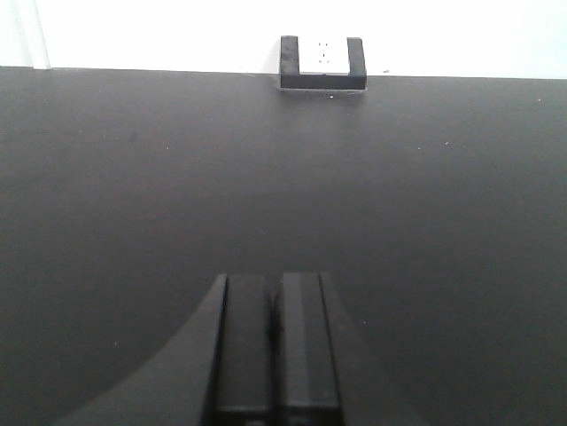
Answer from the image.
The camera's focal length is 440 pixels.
[INFO] viewer distance to the spot at pixel (555,335): 303 millimetres
[INFO] camera range to the spot at pixel (61,283): 333 millimetres
[INFO] the spot at pixel (327,330) depth: 91 millimetres
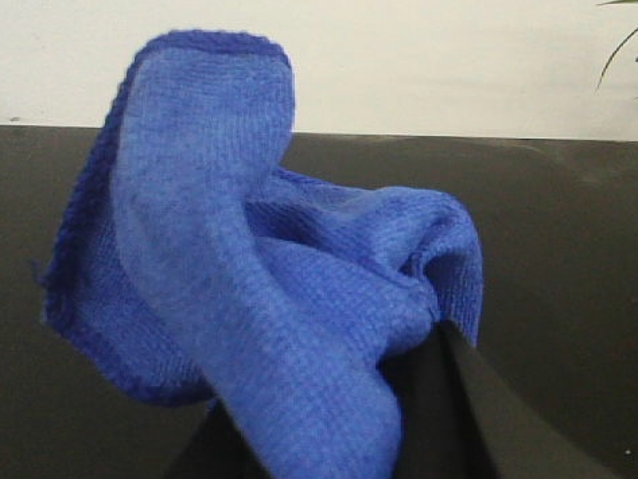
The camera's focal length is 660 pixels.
[INFO] viewer distance to the spot at pixel (273,296): 93 millimetres
[INFO] camera range to the spot at pixel (135,365): 121 millimetres
[INFO] the spot at pixel (214,232) depth: 97 millimetres
